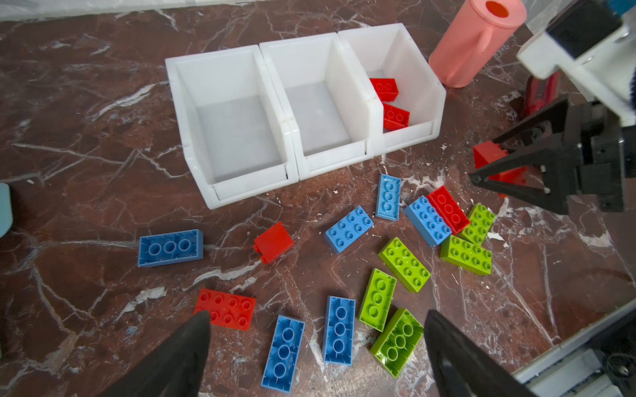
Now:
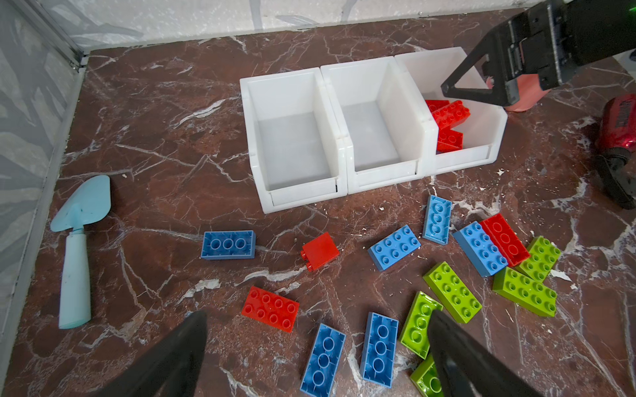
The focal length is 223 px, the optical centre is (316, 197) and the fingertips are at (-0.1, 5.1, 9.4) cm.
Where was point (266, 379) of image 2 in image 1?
[226, 381]
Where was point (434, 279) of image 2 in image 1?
[387, 255]
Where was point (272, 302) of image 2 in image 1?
[225, 302]
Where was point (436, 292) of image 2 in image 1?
[390, 267]
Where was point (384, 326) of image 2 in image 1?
[342, 307]
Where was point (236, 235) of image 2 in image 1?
[178, 236]
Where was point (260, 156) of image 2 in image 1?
[198, 146]
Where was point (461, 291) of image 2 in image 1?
[412, 263]
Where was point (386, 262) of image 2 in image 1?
[341, 245]
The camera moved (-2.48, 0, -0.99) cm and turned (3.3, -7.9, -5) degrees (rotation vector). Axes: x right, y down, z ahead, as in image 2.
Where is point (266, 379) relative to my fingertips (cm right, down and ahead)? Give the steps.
Same point in image 1: (226, 381)
Lens distortion: small
With the camera's turn undone = (226, 381) rotated by (-3.3, 7.9, 5) degrees = (241, 386)
Shift in x = 241 - 266 = -25 px
Pixels from centre = 241 - 316 = -75 px
Depth = (focal length × move right - pixels from centre × move ahead) / shift = (223 × (-2.48) - (-75) × (-0.99)) / (-25) = (-553.04 - 74.25) / (-25) = -627.29 / (-25) = 25.1 cm
Right of the camera ≈ -5.7 cm
Down from the camera ≈ 19.2 cm
From the fingertips = (right, down, depth) - fingertips = (-5.7, 19.2, 25.1) - (-0.1, 5.1, 9.4) = (-5.6, 14.1, 15.7) cm
If I closed now, would that point be between the fingertips? no
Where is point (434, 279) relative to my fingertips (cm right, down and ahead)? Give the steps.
Same point in image 1: (387, 255)
Lens distortion: small
With the camera's turn undone = (387, 255) rotated by (-3.3, 7.9, 5) degrees = (418, 280)
Shift in x = 418 - 434 = -16 px
Pixels from centre = 418 - 316 = 102 px
Depth = (focal length × move right - pixels from centre × move ahead) / shift = (223 × (-2.48) - 102 × (-0.99)) / (-16) = (-553.04 - (-100.98)) / (-16) = -452.06 / (-16) = 28.3 cm
Right of the camera ≈ 15.0 cm
Down from the camera ≈ 9.7 cm
From the fingertips = (right, down, depth) - fingertips = (15.0, 9.7, 28.3) - (-0.1, 5.1, 9.4) = (15.1, 4.6, 18.9) cm
If I closed now, would that point be between the fingertips? no
